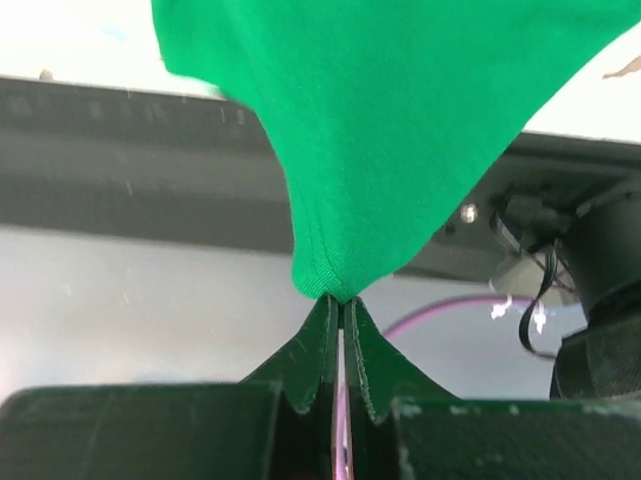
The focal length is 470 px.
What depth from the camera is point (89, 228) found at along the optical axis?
29.9cm

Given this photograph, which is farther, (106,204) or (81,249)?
(81,249)

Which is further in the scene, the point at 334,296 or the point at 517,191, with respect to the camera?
the point at 517,191

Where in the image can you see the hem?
[332, 275]

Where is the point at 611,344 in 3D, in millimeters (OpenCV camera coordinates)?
(117, 42, 178)

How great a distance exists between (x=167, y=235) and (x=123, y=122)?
0.081 meters

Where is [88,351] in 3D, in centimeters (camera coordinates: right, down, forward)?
(-21.3, 10.3, 43.6)

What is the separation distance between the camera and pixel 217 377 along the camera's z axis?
456mm

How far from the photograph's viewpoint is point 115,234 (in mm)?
301

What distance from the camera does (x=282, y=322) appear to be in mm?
371

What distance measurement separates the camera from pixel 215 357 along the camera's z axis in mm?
426

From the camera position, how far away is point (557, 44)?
0.193 m

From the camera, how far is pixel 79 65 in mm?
220

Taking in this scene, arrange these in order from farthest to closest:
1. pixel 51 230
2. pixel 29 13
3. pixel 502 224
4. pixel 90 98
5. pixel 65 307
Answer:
pixel 65 307
pixel 51 230
pixel 502 224
pixel 90 98
pixel 29 13

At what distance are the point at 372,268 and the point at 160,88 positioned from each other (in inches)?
5.55

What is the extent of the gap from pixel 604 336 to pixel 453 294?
143 mm

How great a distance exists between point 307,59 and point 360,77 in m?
0.025

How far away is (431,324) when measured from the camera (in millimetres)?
357
